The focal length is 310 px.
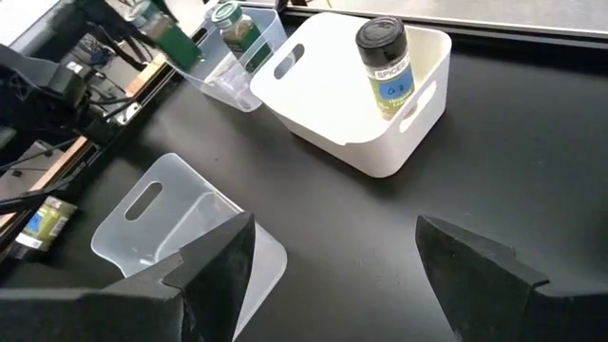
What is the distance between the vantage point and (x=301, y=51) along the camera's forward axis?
0.416m

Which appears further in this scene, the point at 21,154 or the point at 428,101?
the point at 21,154

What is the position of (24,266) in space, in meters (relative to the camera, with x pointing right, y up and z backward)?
(-0.502, -0.165, -0.542)

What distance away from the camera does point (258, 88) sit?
1.235ft

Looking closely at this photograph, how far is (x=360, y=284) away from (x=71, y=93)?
1.793 ft

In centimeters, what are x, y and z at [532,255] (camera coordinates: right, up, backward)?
(17.9, -6.5, -24.3)

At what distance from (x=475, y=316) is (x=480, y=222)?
22.6 cm

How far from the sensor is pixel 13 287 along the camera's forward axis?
1.712 feet

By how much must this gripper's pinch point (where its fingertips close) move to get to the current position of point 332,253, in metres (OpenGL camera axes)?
(0.015, -0.063, -0.206)

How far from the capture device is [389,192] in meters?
0.323

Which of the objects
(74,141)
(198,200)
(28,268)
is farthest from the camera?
(74,141)

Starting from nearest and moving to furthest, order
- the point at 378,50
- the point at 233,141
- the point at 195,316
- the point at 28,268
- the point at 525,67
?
the point at 195,316, the point at 378,50, the point at 525,67, the point at 233,141, the point at 28,268

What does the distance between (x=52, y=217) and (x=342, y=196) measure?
0.506 meters

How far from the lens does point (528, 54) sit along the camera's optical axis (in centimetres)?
33.6

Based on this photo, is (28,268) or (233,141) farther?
(28,268)

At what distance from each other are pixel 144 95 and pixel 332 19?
0.476m

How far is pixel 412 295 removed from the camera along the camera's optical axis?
26.4cm

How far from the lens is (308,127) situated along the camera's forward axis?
13.18 inches

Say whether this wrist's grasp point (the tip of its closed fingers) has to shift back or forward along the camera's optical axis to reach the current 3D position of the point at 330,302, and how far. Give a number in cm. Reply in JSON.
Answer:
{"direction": "forward", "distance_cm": 18.2}

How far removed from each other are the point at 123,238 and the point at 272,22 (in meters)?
0.357

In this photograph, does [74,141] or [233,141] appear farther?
[74,141]

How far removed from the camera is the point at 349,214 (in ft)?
1.082

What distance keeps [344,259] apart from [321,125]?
0.578ft

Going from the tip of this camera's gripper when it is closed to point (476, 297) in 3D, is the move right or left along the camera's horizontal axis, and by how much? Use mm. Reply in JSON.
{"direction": "right", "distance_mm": 30}

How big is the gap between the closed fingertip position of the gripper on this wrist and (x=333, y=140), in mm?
207

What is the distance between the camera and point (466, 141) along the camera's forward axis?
0.317 meters

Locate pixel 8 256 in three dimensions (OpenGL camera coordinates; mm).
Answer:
(-560, -157, -573)
